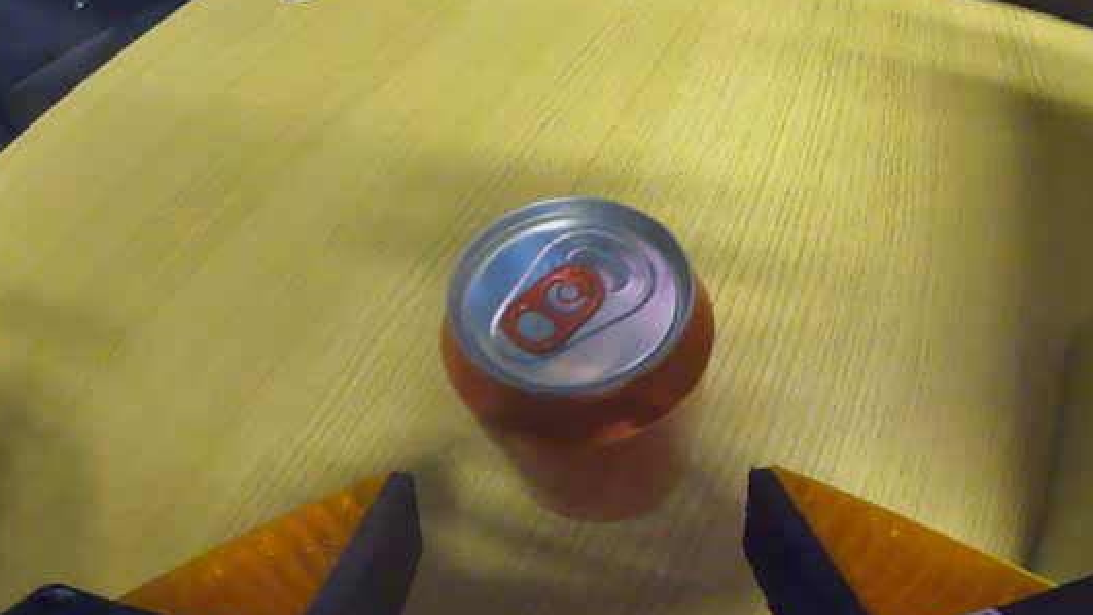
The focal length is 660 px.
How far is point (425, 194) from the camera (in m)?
0.321
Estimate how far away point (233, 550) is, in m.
0.098
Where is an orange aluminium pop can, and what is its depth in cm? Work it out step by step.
Pixel: (575, 311)
Opposite edges: (444, 325), (697, 384)
Size in pixels = sqrt((697 - 444)**2 + (384 - 325)**2) = 260 px
Actual size ~ 5.3 cm
Depth = focal length * actual size / size in pixels = 660 * 5.3 / 260 = 13.5 cm
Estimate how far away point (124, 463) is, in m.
0.227
